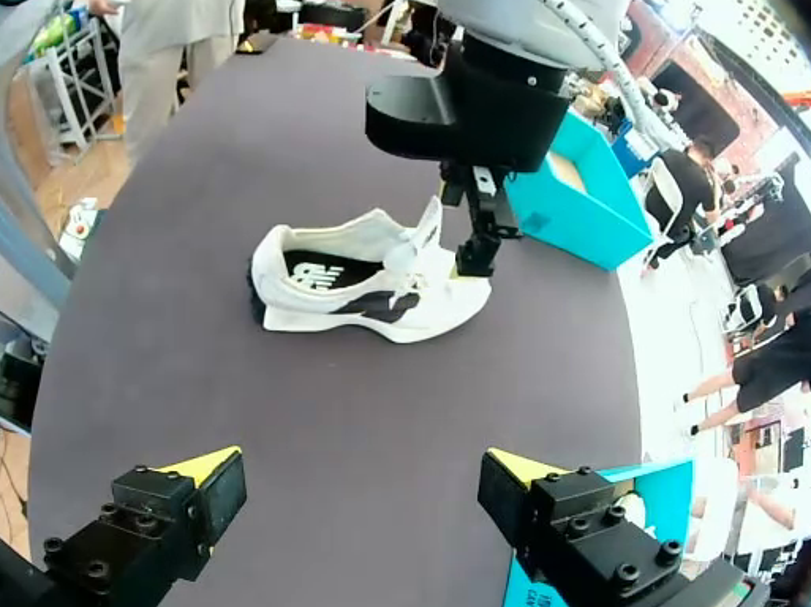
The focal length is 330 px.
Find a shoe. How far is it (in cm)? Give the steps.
Position in the image: (350, 275)
Endpoints: (357, 219), (377, 333)
Span in pixels = √((377 − 357)² + (333 − 219)²) = 116 px
True span ≈ 13.0 cm
Distance from the camera = focal length × true span / span in pixels = 330 × 13.0 / 116 = 37.0 cm
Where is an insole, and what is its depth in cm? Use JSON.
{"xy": [315, 269], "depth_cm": 36.3}
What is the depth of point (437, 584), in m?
0.311
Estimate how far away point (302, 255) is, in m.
0.356
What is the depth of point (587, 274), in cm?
54.6
